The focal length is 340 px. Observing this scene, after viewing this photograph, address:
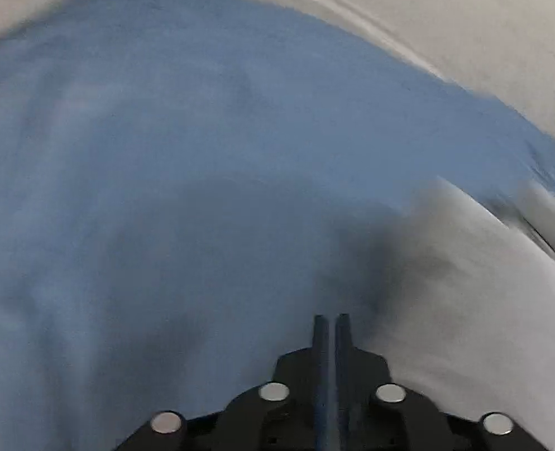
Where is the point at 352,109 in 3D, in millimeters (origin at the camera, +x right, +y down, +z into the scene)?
(110, -180, 500)

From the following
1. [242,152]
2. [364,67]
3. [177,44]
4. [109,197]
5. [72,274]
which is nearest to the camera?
[72,274]

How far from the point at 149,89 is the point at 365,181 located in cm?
28.6

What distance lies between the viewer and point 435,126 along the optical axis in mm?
552

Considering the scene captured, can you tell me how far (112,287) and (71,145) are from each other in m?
0.163

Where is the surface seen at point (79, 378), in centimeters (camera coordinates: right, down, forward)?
(-11.0, 7.8, 14.9)

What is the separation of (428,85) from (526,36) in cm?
45.6

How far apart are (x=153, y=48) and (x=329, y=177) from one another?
0.402 m

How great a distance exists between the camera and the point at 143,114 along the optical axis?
1.101 ft

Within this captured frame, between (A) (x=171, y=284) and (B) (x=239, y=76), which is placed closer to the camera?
(A) (x=171, y=284)

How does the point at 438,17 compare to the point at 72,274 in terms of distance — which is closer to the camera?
the point at 72,274

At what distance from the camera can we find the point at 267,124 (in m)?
0.405

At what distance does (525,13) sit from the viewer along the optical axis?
69.1cm

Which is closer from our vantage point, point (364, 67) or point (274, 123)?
point (274, 123)

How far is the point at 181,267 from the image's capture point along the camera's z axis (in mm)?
229

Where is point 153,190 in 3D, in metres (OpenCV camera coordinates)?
(-0.101, -0.029, 0.265)

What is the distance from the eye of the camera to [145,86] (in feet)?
1.265

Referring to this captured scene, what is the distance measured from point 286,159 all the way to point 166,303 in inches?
8.31

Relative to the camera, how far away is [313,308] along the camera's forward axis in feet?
0.781

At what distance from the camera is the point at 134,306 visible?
19.4cm

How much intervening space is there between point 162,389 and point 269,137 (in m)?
0.294

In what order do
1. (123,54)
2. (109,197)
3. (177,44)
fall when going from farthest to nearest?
(177,44) > (123,54) > (109,197)

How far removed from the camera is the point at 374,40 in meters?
0.922
